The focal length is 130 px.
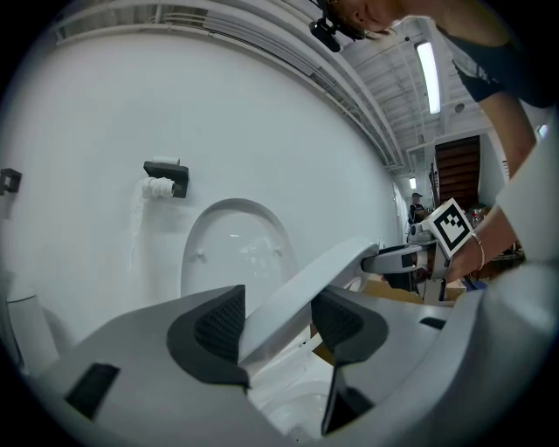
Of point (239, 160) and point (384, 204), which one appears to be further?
point (384, 204)

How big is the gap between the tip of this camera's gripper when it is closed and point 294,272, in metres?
0.365

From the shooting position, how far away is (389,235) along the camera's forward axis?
7.443 feet

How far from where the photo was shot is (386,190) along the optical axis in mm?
2384

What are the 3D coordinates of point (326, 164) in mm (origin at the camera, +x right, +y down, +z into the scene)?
(404, -518, 1073)

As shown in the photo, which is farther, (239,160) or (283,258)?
(239,160)

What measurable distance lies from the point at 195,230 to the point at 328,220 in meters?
0.923

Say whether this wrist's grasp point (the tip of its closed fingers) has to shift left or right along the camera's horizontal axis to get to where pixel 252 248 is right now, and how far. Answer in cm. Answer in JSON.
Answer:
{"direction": "left", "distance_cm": 9.5}

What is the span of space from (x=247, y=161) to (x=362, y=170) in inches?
65.26

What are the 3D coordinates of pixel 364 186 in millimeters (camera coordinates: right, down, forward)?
(1136, -499, 1573)

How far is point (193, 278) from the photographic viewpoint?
0.914 feet

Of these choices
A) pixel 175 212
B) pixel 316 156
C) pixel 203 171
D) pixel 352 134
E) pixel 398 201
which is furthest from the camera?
pixel 398 201

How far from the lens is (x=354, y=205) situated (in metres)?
1.307

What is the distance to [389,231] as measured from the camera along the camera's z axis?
7.329 feet

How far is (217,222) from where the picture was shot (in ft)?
1.192

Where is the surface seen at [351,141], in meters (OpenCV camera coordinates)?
(0.991, -1.137, 1.540)

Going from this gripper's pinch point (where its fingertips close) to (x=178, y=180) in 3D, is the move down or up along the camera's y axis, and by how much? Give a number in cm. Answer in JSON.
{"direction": "up", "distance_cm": 22.2}

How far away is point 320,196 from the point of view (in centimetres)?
97.1

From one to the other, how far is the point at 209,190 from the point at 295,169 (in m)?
0.563

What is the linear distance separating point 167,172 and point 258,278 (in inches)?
19.27

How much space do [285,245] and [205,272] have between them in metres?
0.275

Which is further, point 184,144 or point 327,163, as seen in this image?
point 327,163

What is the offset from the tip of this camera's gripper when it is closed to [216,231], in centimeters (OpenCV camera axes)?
(-18.9, -3.0, 24.3)

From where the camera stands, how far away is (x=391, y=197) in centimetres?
268.1

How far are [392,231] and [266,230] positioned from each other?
10.747ft

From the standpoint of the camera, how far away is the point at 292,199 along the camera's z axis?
801mm

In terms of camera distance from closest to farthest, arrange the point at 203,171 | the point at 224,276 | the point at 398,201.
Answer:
the point at 224,276 < the point at 203,171 < the point at 398,201
